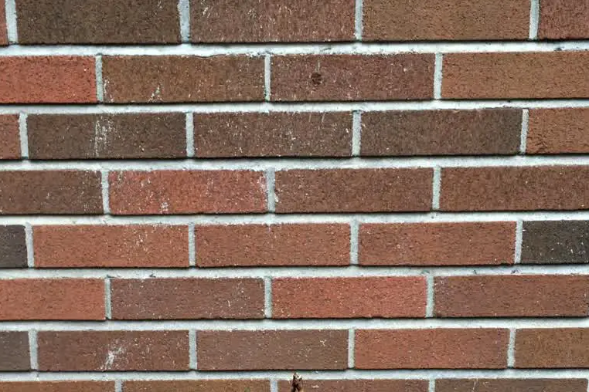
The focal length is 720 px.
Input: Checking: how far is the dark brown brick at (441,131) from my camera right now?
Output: About 87cm from the camera.
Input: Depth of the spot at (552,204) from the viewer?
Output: Its depth is about 88cm.
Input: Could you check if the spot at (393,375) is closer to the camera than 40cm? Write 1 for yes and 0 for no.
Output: 0
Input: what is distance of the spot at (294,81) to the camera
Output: The depth is 86cm.
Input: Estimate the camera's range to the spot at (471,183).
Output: 87cm.
